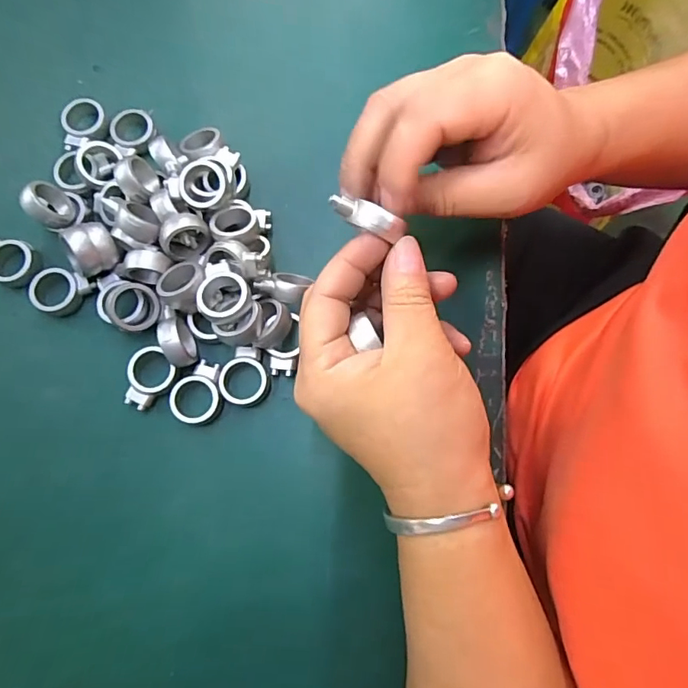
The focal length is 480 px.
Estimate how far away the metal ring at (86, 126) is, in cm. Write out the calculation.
Edges: (74, 99), (74, 149)
Actual size ~ 3.0 cm
Size in pixels = 149 - 99 = 50 px
Distance = focal length * actual size / size in pixels = 480 * 3.0 / 50 = 28.8 cm
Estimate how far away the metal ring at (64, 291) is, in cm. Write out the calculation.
Edges: (27, 289), (94, 288)
Actual size ~ 3.7 cm
Size in pixels = sqrt((94 - 27)**2 + (289 - 288)**2) = 67 px
Distance = focal length * actual size / size in pixels = 480 * 3.7 / 67 = 26.5 cm
